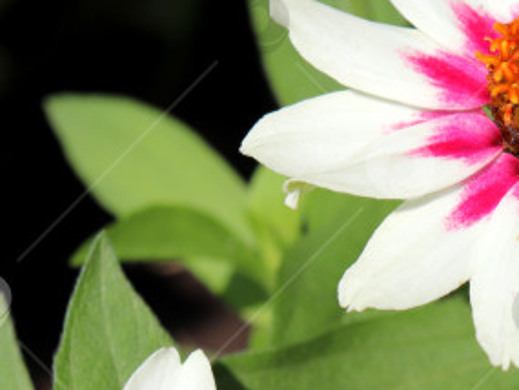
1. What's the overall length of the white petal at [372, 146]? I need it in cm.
2.0 cm
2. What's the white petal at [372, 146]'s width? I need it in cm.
0.8 cm
